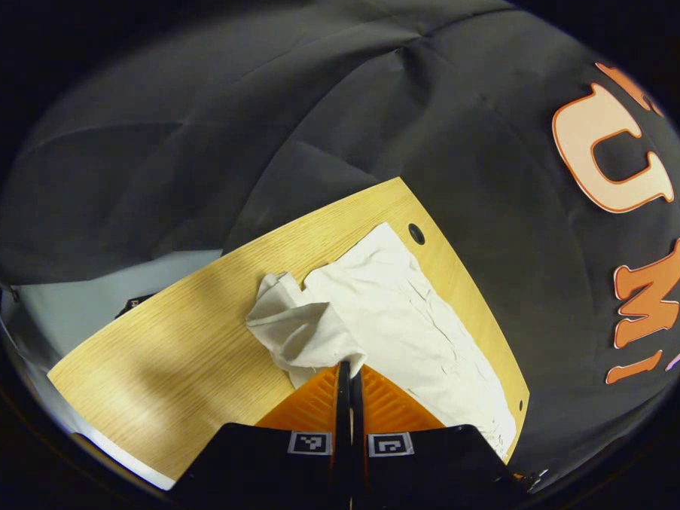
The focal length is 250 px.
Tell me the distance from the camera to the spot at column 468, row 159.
Approximately 0.477 meters
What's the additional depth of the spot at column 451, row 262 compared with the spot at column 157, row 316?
Approximately 0.441 meters
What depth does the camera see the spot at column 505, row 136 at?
Approximately 0.378 meters
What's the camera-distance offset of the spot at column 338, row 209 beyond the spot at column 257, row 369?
Approximately 0.209 meters
